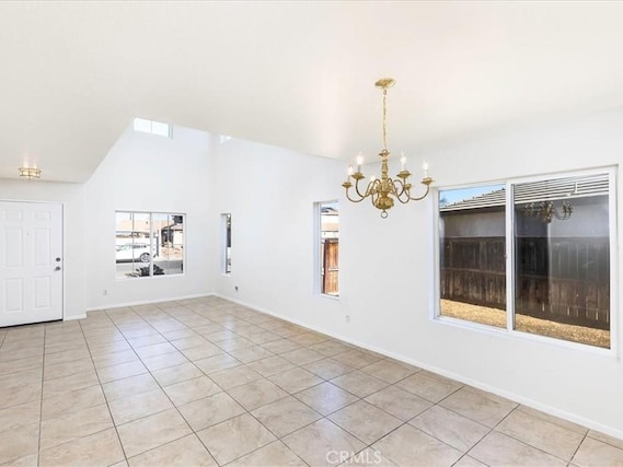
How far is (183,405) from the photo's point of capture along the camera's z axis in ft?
9.59

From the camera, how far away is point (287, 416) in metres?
2.79

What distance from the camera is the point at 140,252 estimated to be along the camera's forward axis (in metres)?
7.10

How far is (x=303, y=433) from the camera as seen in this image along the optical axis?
256cm

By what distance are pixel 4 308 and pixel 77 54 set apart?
5508 mm

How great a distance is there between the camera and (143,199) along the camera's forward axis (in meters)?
6.95

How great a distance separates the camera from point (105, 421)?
8.66ft

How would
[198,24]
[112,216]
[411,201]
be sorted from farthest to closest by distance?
1. [112,216]
2. [411,201]
3. [198,24]

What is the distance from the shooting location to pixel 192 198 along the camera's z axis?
7611 millimetres

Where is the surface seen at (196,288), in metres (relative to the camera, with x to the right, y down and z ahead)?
(-2.66, 1.27, 7.69)

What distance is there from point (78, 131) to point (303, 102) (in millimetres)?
2124

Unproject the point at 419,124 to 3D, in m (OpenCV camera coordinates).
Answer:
(0.91, -0.92, 2.88)

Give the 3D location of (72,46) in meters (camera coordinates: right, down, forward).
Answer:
(-1.17, -0.92, 1.61)

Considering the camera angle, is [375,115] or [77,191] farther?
[77,191]

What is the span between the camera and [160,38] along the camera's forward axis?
157 cm

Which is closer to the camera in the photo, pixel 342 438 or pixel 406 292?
pixel 342 438

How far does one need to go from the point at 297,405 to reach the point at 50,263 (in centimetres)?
513

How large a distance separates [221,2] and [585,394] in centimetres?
365

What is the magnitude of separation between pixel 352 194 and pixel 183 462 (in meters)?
3.51

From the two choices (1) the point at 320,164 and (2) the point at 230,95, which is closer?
(2) the point at 230,95

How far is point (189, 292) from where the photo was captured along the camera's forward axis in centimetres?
759

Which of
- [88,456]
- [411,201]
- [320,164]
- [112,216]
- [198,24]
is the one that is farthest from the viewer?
[112,216]

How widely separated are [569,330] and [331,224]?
3071mm
